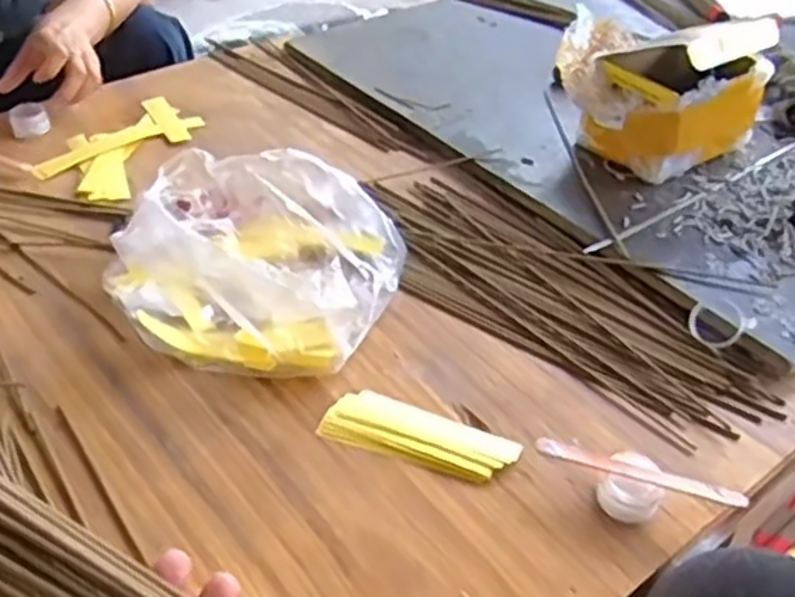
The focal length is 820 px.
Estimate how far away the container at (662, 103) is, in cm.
80.4
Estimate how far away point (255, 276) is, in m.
0.585
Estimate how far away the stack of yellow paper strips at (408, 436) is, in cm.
54.7
